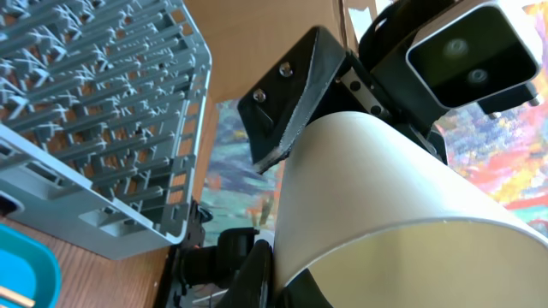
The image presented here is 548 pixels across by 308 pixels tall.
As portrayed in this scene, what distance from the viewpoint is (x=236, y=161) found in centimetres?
110.1

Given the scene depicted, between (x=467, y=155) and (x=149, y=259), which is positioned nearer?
(x=149, y=259)

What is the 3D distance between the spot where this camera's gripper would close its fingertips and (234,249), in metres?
0.37

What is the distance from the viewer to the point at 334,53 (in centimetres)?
13.2

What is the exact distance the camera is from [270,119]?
12.3cm

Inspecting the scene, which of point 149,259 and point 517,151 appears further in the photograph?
point 517,151

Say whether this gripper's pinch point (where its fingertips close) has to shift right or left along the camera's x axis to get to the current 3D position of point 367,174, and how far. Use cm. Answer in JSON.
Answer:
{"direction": "right", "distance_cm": 2.7}

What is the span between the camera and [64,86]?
305mm

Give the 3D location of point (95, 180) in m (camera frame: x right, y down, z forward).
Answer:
(-0.243, 0.034, 0.375)

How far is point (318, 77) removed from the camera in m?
0.12

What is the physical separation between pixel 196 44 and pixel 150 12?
0.459ft

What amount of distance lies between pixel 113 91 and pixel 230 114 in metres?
0.59

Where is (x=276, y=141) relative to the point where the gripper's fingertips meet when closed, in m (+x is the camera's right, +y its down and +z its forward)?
(0.002, -0.039, 0.016)

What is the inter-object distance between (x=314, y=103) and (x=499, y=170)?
1300mm

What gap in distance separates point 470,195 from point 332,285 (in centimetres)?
7.1

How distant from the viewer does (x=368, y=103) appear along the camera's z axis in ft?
0.55

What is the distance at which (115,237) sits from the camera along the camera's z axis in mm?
341

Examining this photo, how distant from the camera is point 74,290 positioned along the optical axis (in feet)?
1.08

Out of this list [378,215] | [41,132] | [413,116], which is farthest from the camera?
[41,132]

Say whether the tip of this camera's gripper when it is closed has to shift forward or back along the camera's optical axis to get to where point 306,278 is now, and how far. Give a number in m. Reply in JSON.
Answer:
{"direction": "back", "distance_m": 0.029}

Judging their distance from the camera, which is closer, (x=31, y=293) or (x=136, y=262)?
(x=31, y=293)

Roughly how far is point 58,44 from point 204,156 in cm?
42.8

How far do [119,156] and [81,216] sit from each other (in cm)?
15.1

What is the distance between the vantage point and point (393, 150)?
8.8 centimetres

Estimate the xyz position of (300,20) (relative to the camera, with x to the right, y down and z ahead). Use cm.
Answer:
(6.9, -36.7, 75.5)

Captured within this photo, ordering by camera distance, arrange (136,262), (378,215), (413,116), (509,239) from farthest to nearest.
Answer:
(136,262) > (413,116) > (509,239) > (378,215)

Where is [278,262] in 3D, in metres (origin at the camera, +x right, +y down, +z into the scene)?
(0.001, 0.028, 0.072)
